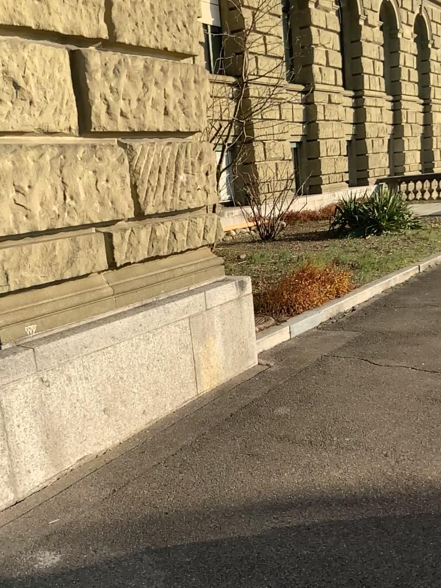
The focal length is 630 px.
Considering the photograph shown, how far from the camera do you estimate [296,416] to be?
3.81 m

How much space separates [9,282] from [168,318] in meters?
1.12

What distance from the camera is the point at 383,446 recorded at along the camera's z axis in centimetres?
333

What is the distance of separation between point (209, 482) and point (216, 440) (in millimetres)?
489

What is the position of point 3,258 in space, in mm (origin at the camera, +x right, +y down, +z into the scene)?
(-1081, -177, 3154)

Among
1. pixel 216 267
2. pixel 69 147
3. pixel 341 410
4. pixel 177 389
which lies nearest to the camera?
pixel 69 147

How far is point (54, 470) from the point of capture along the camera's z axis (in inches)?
129

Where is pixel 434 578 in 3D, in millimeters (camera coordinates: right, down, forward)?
(772, 1027, 2272)

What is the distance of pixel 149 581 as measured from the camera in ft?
7.77

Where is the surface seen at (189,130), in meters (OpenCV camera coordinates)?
(-0.21, -1.11, 4.35)

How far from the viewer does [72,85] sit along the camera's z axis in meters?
3.54

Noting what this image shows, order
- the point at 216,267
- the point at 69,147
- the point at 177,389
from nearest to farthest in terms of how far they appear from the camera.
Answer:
the point at 69,147, the point at 177,389, the point at 216,267

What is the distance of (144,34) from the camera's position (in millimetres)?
3963

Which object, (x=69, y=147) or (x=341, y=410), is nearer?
(x=69, y=147)

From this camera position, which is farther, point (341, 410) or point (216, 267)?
point (216, 267)

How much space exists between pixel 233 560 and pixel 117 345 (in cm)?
154

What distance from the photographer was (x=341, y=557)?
2.43 metres

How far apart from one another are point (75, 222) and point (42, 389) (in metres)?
0.96

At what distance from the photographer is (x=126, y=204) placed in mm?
3883

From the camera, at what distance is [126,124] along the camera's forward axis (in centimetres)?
385

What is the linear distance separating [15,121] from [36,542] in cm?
202

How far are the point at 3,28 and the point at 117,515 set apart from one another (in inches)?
95.2
